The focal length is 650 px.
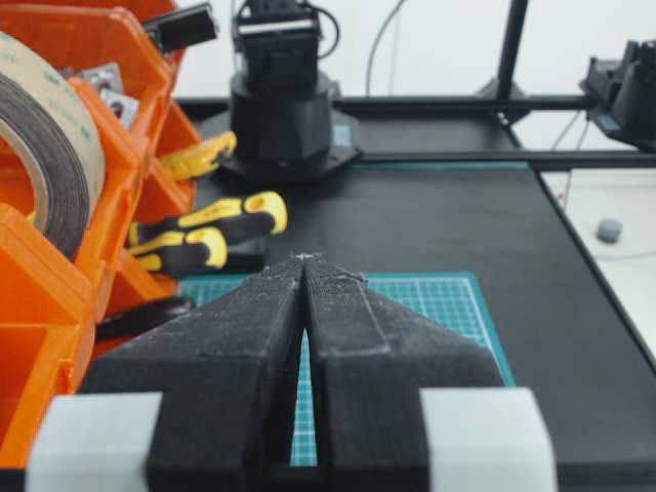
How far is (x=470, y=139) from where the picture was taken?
797 mm

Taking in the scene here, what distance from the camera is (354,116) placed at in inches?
33.14

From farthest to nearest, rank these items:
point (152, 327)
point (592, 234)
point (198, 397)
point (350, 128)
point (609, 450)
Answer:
point (592, 234) → point (350, 128) → point (609, 450) → point (152, 327) → point (198, 397)

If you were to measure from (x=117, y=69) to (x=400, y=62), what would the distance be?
123.0 cm

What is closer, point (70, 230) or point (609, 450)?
point (70, 230)

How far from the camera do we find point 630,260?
5.089 feet

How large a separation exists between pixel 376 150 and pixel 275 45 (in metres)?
0.199

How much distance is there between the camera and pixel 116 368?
74mm

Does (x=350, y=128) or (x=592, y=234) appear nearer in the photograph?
(x=350, y=128)

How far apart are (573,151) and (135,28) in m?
0.572

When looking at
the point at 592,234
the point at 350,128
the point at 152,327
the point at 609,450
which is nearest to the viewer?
the point at 152,327

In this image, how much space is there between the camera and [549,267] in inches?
23.64

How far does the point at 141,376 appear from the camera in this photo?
7.2 cm

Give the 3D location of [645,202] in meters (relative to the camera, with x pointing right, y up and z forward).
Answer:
(0.894, 0.109, 1.763)

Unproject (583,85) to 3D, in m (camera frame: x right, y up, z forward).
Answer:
(0.361, 0.211, 0.875)

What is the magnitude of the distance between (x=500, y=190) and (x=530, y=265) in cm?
13.1

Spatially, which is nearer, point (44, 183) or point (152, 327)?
point (44, 183)

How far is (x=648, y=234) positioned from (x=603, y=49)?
0.485 metres

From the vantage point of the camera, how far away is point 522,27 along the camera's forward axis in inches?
31.00

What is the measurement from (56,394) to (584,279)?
506 millimetres

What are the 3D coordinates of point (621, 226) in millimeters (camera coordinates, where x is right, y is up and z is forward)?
(761, 41, 1618)

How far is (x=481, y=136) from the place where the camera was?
2.633 ft

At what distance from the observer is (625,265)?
5.037ft
